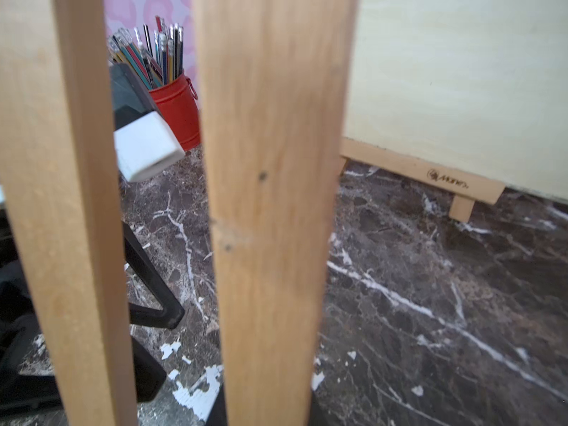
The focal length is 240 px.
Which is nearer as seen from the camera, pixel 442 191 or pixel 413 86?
pixel 413 86

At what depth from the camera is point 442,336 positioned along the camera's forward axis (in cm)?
22.8

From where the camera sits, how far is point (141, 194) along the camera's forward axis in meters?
0.400

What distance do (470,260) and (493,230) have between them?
5.0 centimetres

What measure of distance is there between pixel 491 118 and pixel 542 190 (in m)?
0.077

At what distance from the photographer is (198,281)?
0.937 feet

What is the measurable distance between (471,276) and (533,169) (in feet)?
0.348

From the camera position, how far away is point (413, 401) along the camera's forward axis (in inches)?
7.95

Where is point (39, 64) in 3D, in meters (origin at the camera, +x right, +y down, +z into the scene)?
(-0.042, -0.024, 0.037)

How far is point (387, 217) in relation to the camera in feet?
1.024

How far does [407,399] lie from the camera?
0.203 metres

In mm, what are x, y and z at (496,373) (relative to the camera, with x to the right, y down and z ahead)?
(169, 121, 209)

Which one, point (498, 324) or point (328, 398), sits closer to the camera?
point (328, 398)

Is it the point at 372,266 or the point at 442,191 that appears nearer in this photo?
the point at 372,266

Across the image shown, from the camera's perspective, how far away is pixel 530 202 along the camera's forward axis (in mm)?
302

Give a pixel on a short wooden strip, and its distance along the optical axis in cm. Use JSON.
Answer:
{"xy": [422, 173], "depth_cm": 27.6}

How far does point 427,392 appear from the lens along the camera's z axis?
20.4 cm

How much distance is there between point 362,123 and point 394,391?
10.54 inches
